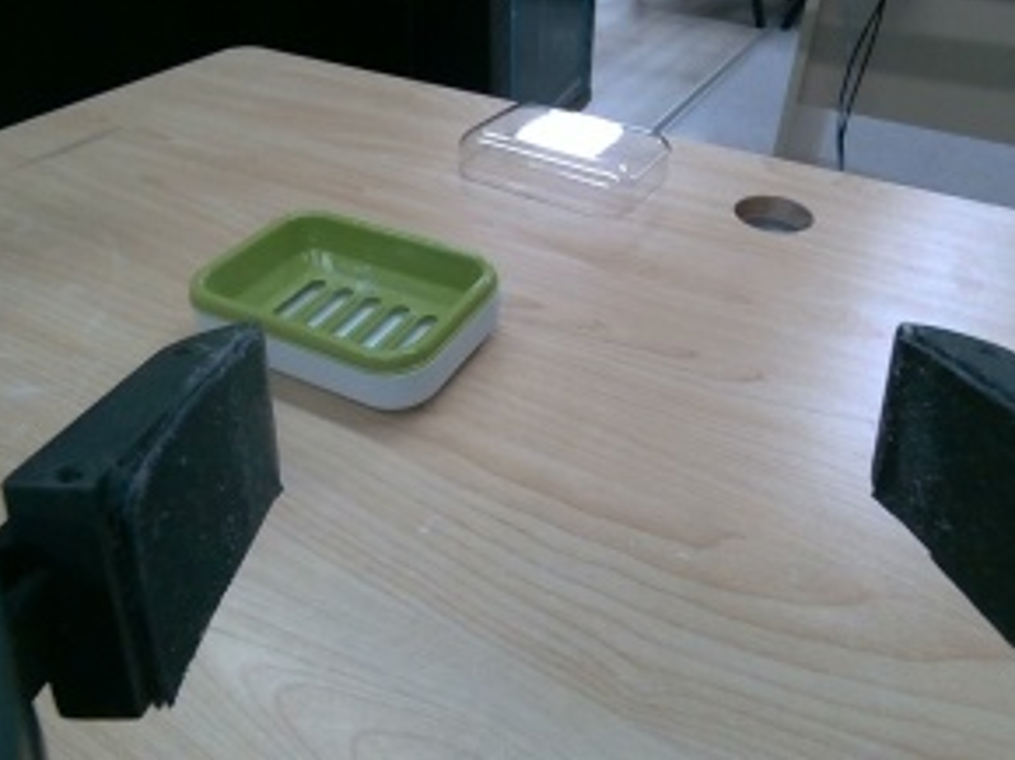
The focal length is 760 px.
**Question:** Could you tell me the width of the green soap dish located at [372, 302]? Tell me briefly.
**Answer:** The green soap dish located at [372, 302] is roughly 13.1 cm across.

